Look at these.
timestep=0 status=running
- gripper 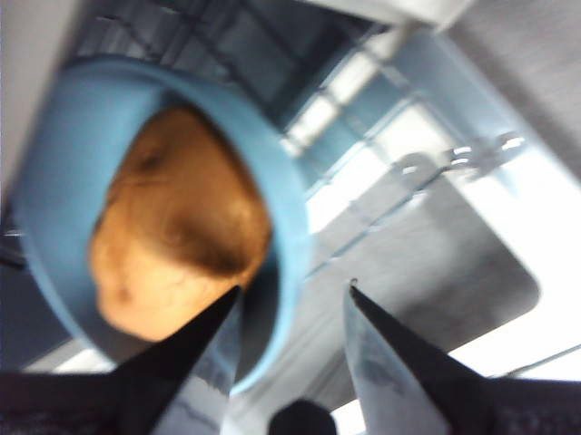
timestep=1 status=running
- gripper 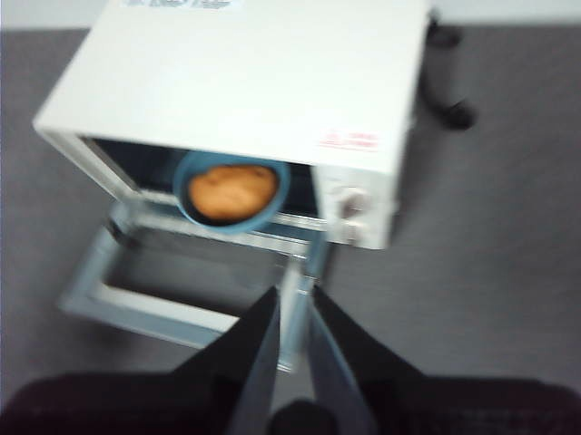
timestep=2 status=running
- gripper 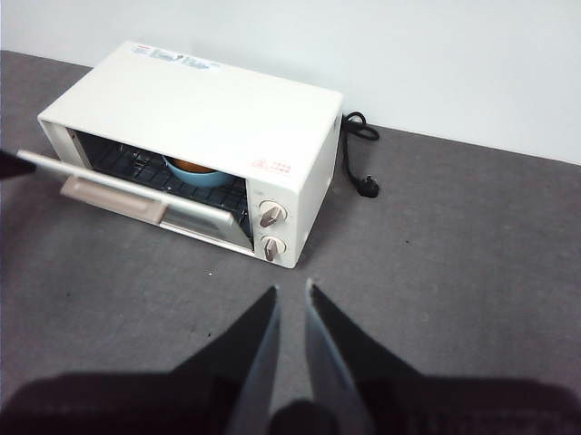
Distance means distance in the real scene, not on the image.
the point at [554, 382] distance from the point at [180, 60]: 69.7 cm
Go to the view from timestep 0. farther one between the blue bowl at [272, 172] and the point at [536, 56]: the point at [536, 56]
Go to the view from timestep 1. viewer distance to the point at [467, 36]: 65.2 cm
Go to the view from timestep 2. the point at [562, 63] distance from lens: 68.6 cm
